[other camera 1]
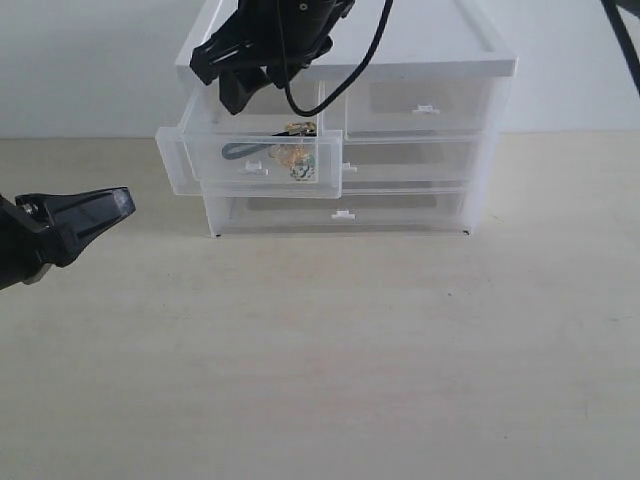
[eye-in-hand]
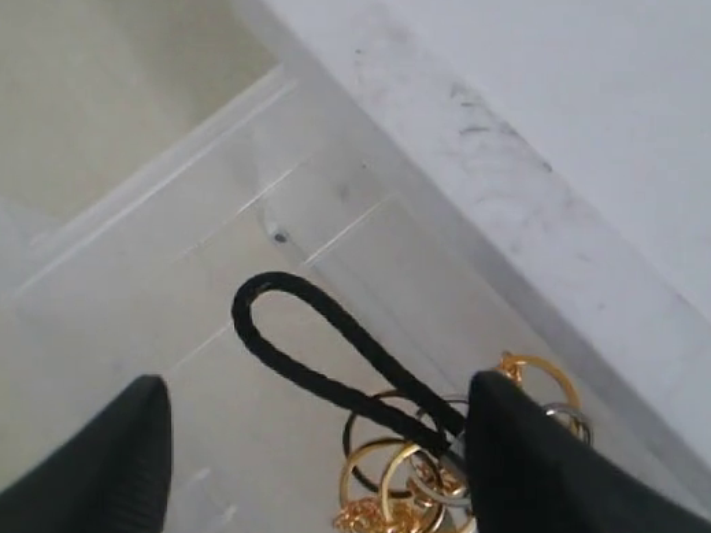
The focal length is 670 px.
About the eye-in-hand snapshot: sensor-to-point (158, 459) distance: 10.2 cm
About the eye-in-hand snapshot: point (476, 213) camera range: 12.5 cm
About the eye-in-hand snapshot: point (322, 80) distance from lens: 13.4 cm
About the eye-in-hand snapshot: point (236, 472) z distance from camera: 33.9 cm
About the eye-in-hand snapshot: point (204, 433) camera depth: 34.2 cm
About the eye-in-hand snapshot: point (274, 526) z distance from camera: 33.5 cm
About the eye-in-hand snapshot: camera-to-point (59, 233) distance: 35.7 cm
